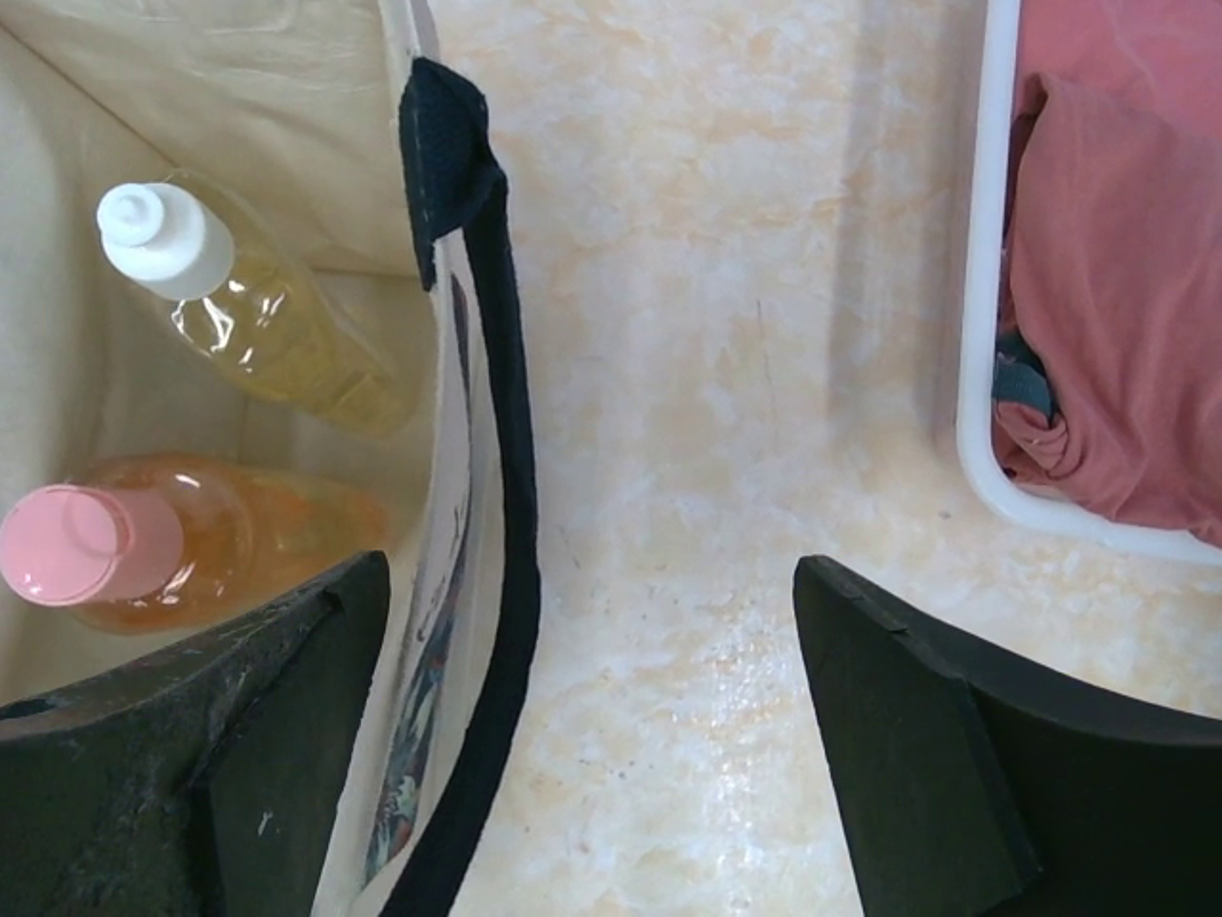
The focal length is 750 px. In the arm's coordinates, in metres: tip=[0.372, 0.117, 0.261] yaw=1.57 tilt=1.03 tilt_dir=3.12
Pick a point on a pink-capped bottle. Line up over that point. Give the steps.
Pink-capped bottle: pixel (159, 543)
Spot straight below the gripper: (581, 578)
Offset right in the picture ≈ -0.114 m
Offset up in the picture ≈ 0.006 m
Picture right, in the arm's axes = (cos(yaw), sin(yaw)) = (cos(1.57), sin(1.57)) = (0.001, 1.000)
Picture up, in the arm's axes = (-sin(yaw), cos(yaw)) = (-1.000, 0.001)
Move = offset right · picture right + offset up · picture up = -0.114 · (0.001, 1.000) + 0.006 · (-1.000, 0.001) = (-0.006, -0.114) m
Target = tip + move = (0.372, 0.117) + (-0.006, -0.114) = (0.366, 0.003) m
Length of the move = √((-0.006)² + (-0.114)²) = 0.114 m
Lined up before the move (within 0.02 m)? 0.114 ≥ 0.02, so no
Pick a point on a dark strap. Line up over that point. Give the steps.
Dark strap: pixel (455, 180)
Spot straight below the gripper: (581, 578)
Offset right in the picture ≈ -0.028 m
Offset up in the picture ≈ 0.075 m
Picture right, in the arm's axes = (cos(yaw), sin(yaw)) = (cos(1.57), sin(1.57)) = (0.001, 1.000)
Picture up, in the arm's axes = (-sin(yaw), cos(yaw)) = (-1.000, 0.001)
Move = offset right · picture right + offset up · picture up = -0.028 · (0.001, 1.000) + 0.075 · (-1.000, 0.001) = (-0.075, -0.028) m
Target = tip + move = (0.372, 0.117) + (-0.075, -0.028) = (0.297, 0.089) m
Length of the move = √((-0.075)² + (-0.028)²) = 0.080 m
Lined up before the move (within 0.02 m)? 0.080 ≥ 0.02, so no
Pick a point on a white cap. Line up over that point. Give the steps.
White cap: pixel (163, 239)
Spot straight below the gripper: (581, 578)
Offset right in the picture ≈ -0.121 m
Offset up in the picture ≈ 0.092 m
Picture right, in the arm's axes = (cos(yaw), sin(yaw)) = (cos(1.57), sin(1.57)) = (0.001, 1.000)
Picture up, in the arm's axes = (-sin(yaw), cos(yaw)) = (-1.000, 0.001)
Move = offset right · picture right + offset up · picture up = -0.121 · (0.001, 1.000) + 0.092 · (-1.000, 0.001) = (-0.092, -0.121) m
Target = tip + move = (0.372, 0.117) + (-0.092, -0.121) = (0.280, -0.004) m
Length of the move = √((-0.092)² + (-0.121)²) = 0.152 m
Lined up before the move (within 0.02 m)? 0.152 ≥ 0.02, so no
